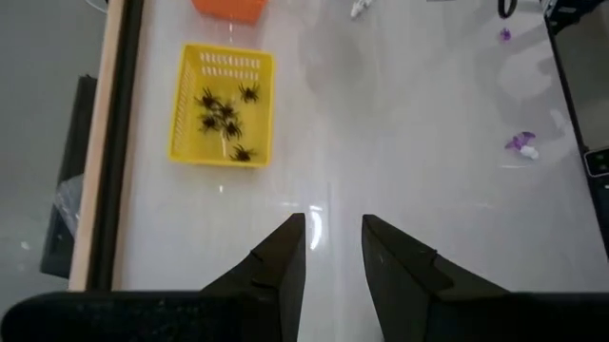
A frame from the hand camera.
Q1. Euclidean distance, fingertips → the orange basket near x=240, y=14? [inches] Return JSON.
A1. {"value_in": 16.7}

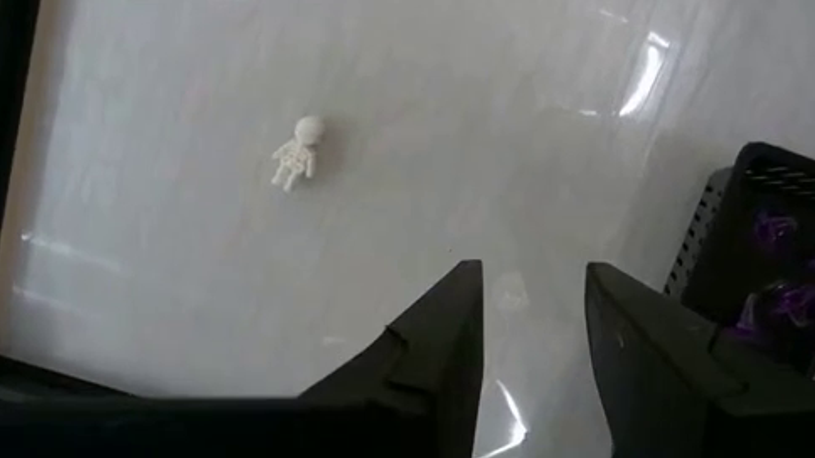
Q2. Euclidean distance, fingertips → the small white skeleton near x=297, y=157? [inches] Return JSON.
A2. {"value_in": 6.7}

